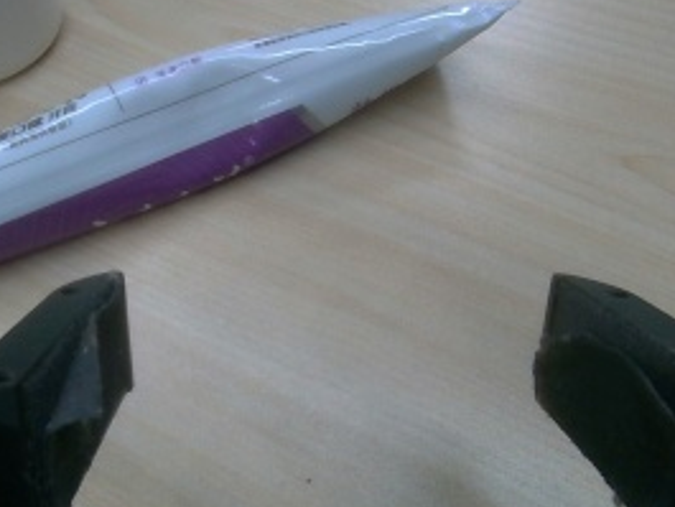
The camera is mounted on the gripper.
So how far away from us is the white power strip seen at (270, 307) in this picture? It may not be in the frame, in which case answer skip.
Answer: skip
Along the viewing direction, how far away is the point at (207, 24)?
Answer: That's 21.4 cm.
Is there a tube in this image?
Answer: Yes.
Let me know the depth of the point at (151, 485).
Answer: Roughly 12.1 cm.
